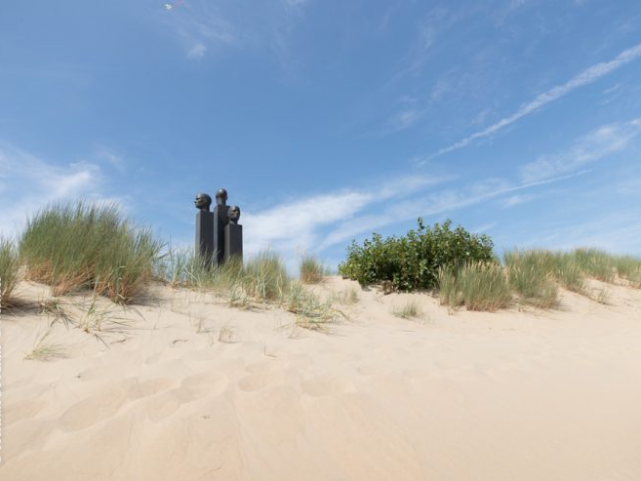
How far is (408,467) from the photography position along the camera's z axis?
1855 mm

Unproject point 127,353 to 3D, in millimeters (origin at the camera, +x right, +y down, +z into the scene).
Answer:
(-1588, 935, 3218)

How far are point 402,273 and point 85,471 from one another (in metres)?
7.51

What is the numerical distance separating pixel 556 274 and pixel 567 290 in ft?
1.74

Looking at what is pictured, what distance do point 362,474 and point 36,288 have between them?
4.38 meters

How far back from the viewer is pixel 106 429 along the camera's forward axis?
6.78ft

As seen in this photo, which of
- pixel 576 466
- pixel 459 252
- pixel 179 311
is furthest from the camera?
pixel 459 252

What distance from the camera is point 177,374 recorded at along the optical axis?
2.81 metres

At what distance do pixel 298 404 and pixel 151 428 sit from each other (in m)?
0.82

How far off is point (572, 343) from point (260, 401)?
460 centimetres

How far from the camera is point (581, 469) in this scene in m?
1.89

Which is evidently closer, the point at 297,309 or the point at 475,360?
the point at 475,360

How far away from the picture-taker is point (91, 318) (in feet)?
12.5

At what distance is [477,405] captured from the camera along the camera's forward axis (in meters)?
2.58

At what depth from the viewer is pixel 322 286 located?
877cm

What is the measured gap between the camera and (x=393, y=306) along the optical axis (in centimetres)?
727

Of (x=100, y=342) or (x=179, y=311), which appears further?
(x=179, y=311)

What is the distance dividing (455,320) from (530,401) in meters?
4.31

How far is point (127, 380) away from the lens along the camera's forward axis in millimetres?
2649

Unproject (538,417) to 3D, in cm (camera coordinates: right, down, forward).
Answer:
(141, 115, 245)

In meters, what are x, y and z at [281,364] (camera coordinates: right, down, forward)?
(-0.31, 0.98, 3.05)

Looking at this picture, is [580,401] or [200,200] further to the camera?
[200,200]

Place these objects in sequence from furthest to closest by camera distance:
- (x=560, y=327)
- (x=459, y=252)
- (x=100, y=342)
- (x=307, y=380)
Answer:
(x=459, y=252) → (x=560, y=327) → (x=100, y=342) → (x=307, y=380)
